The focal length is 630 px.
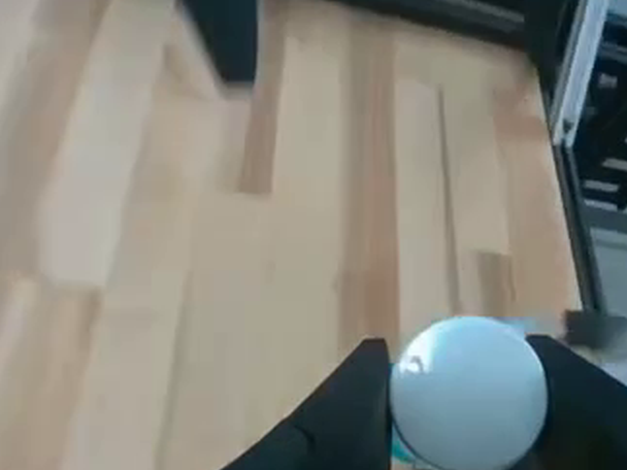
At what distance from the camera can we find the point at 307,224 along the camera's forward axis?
1.401ft

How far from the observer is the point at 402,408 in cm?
8.7

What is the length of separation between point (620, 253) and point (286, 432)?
1.722 metres

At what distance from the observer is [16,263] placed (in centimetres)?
37.4

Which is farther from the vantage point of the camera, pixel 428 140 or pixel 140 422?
pixel 428 140

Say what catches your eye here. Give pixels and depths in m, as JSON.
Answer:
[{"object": "white cap", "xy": [466, 397], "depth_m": 0.086}]

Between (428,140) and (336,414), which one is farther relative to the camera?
(428,140)

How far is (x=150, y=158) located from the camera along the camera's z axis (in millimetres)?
430

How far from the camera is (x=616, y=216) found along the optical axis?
65.24 inches

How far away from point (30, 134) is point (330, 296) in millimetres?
212

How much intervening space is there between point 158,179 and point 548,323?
0.280m

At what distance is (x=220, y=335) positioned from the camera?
374 mm

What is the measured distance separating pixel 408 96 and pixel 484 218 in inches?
4.89

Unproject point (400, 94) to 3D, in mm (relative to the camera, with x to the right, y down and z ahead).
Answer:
(73, -115, 513)

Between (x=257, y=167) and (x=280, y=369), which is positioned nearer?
(x=280, y=369)

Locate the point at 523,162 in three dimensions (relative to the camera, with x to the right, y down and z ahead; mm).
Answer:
(173, -60, 503)

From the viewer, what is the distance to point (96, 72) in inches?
18.02

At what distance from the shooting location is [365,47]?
0.532 metres
